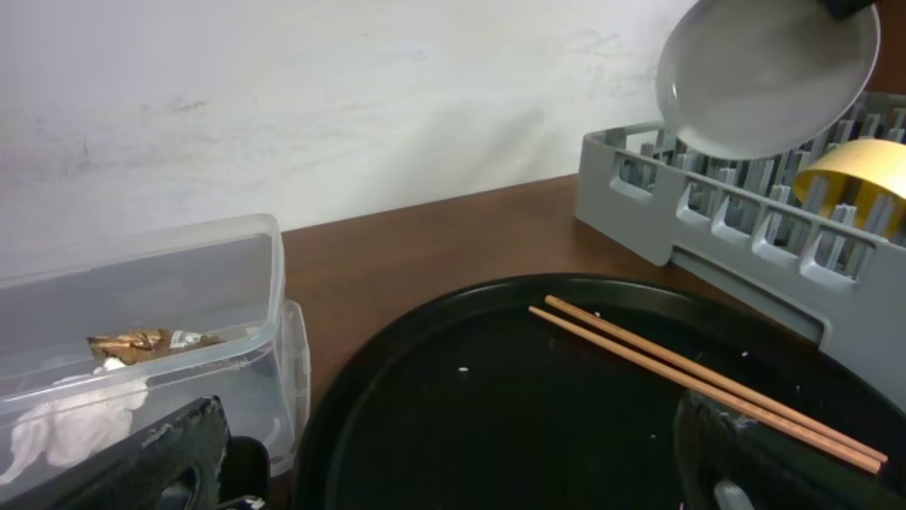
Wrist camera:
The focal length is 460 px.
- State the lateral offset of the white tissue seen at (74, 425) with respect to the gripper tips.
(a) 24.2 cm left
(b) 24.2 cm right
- (a)
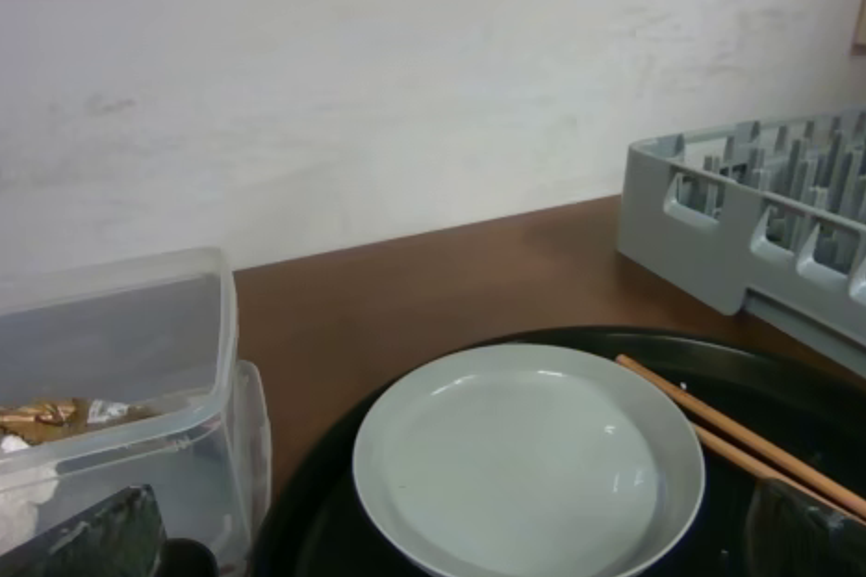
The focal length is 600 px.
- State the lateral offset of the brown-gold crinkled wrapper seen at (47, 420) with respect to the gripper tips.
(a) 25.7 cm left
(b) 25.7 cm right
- (a)
